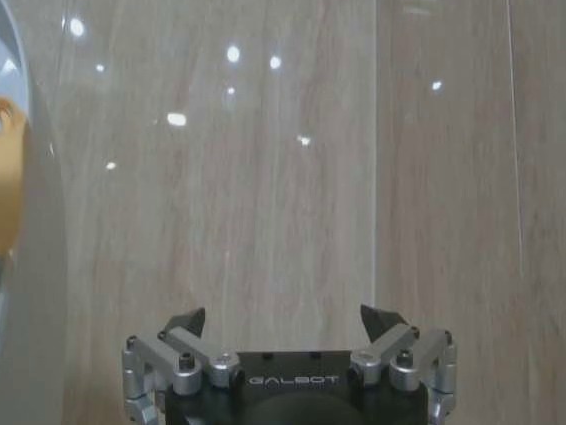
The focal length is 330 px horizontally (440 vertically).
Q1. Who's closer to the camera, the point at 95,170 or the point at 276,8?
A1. the point at 95,170

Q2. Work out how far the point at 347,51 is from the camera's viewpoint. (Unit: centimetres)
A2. approximately 64.4 cm

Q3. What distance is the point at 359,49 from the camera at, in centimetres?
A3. approximately 64.8 cm

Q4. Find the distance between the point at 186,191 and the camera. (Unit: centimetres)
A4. approximately 56.2 cm

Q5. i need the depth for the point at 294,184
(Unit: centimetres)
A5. approximately 59.4 cm

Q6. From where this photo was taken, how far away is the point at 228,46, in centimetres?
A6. approximately 60.8 cm

